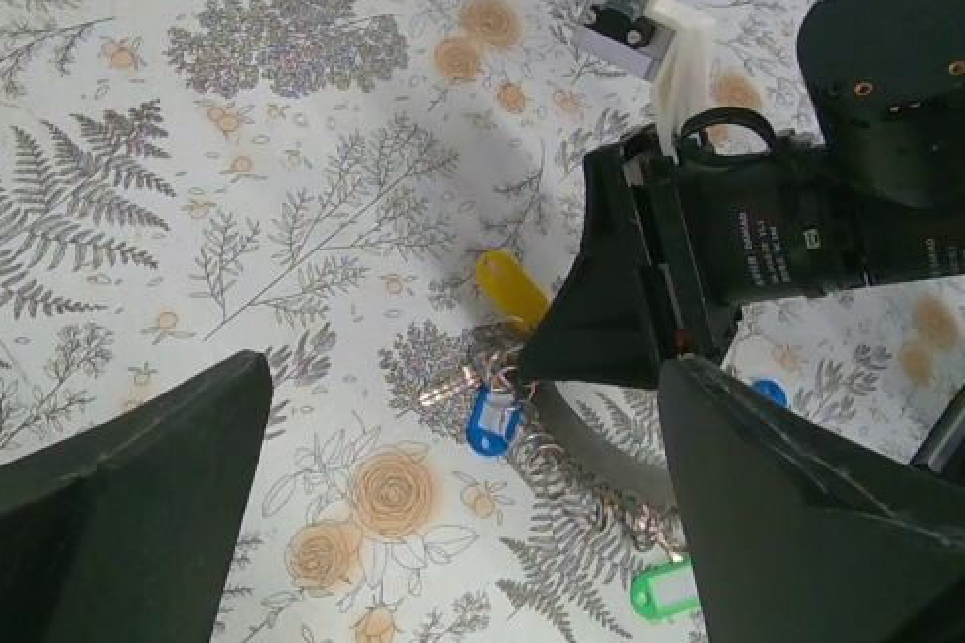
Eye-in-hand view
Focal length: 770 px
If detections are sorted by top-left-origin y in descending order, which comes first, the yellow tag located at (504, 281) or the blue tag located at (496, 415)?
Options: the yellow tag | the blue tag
the blue tag

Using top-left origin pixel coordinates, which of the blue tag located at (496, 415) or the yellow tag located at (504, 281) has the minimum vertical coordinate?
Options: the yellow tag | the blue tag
the yellow tag

